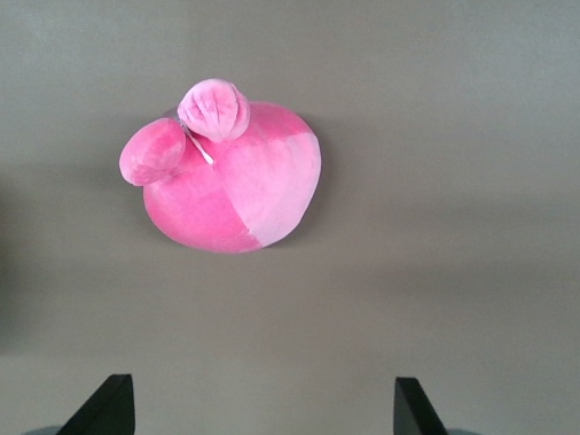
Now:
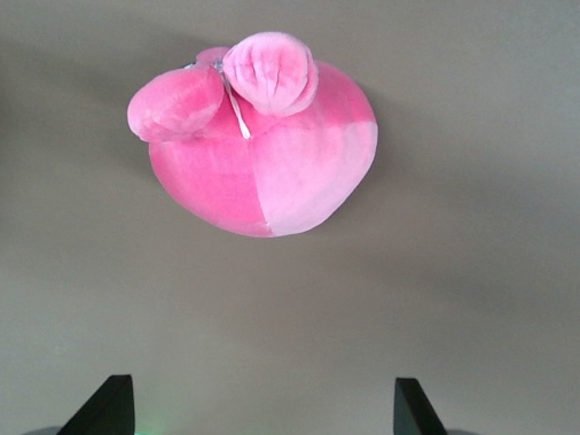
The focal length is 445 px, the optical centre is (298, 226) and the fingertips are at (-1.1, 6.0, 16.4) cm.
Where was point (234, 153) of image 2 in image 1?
[206, 177]
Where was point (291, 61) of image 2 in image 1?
[222, 94]
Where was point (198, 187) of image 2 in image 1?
[187, 216]
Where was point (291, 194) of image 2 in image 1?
[259, 199]
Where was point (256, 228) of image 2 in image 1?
[243, 239]
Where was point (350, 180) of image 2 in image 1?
[305, 181]
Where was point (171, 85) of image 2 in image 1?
[144, 135]
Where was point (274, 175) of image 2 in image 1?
[240, 185]
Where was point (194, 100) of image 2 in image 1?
[163, 141]
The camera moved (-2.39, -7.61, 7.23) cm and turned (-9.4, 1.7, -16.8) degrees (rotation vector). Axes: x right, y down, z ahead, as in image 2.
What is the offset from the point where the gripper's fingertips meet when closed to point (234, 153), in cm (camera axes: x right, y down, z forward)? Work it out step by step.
Match in image 1: (206, 177)
Lens distortion: small
With the camera's turn undone = (206, 177) rotated by (9.4, -1.7, 16.8) degrees = (218, 74)
Parallax in y = 74 - 153 = -79 px
Pixels from centre = 74 - 226 = -152 px
Depth = (focal length * move down - pixels from centre * move ahead) / parallax = (445 * (-7.61) - (-152) * 7.23) / (-79) = (-3386.45 - (-1098.96)) / (-79) = -2287.49 / (-79) = 29.0 cm
Right of the camera = (x - centre x) * depth / focal length = (234 - 298) * 29.0 / 445 = -4.2 cm
Down from the camera = (y - centre y) * depth / focal length = (153 - 226) * 29.0 / 445 = -4.8 cm
Offset = (right, down, depth) - fingertips = (-4.2, -4.8, 29.0) - (-1.1, 6.0, 16.4) = (-3.1, -10.8, 12.6) cm
If I closed now, would that point be between the fingertips? no
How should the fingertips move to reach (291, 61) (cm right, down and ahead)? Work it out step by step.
Match in image 1: (222, 94)
Lens distortion: small
With the camera's turn undone = (222, 94) rotated by (9.4, -1.7, 16.8) degrees = (258, -10)
Parallax in y = -10 - 61 = -71 px
Pixels from centre = -10 - 226 = -236 px
Depth = (focal length * move down - pixels from centre * move ahead) / parallax = (445 * (-7.61) - (-236) * 7.23) / (-71) = (-3386.45 - (-1706.28)) / (-71) = -1680.17 / (-71) = 23.7 cm
Right of the camera = (x - centre x) * depth / focal length = (291 - 298) * 23.7 / 445 = -0.4 cm
Down from the camera = (y - centre y) * depth / focal length = (61 - 226) * 23.7 / 445 = -8.8 cm
Offset = (right, down, depth) - fingertips = (-0.4, -8.8, 23.7) - (-1.1, 6.0, 16.4) = (0.7, -14.8, 7.3) cm
If I closed now, would that point be between the fingertips? no
